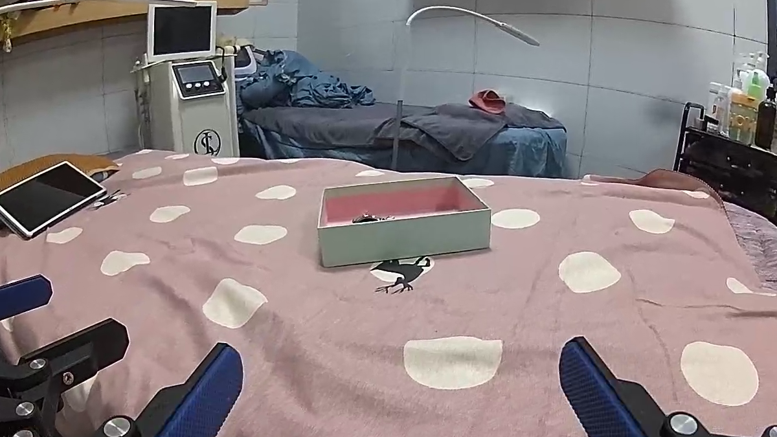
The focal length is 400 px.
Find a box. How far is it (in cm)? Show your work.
Position in the image: (447, 224)
Edge pixels: (318, 229), (488, 209)
Apparent span = √((488 − 318)² + (229 − 209)²) = 171 px
Actual span ≈ 19.3 cm
Depth = focal length × actual span / apparent span = 400 × 19.3 / 171 = 45.1 cm
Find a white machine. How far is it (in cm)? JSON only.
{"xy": [188, 101], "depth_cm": 142.9}
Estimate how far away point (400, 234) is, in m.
0.443
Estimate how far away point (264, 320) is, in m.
0.309
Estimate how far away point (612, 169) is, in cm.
143.8
